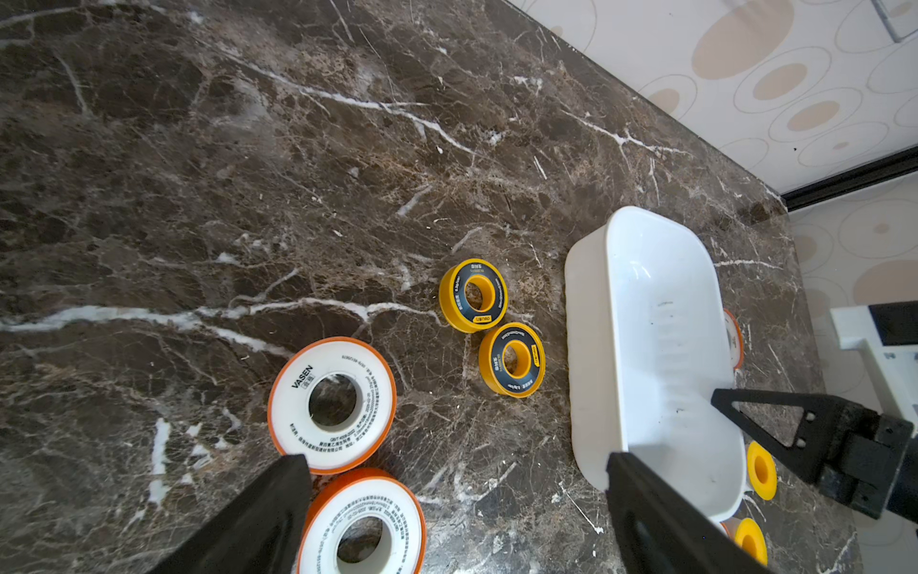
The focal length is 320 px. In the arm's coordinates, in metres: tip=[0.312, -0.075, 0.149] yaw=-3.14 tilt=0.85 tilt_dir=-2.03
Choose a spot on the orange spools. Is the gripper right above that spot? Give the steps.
Orange spools: at (332, 403)
Where the gripper would land: (367, 423)
Offset right in the image ≈ -0.019 m
Offset up in the image ≈ 0.011 m
Image right, in the arm's axes = (cos(yaw), sin(yaw)) = (cos(-3.14), sin(-3.14)) = (-1.000, -0.002)
Image up, in the arm's axes = (-sin(yaw), cos(yaw)) = (0.002, -1.000)
Move = offset right · image right + offset up · image up = -0.019 · (-1.000, -0.002) + 0.011 · (0.002, -1.000) = (0.019, -0.011) m
Target = tip + move = (0.312, -0.075) + (0.019, -0.011) = (0.331, -0.086) m
Length of the move = √(0.019² + (-0.011)²) = 0.022 m
Lined up (within 0.02 m)? 0.022 ≥ 0.02, so no
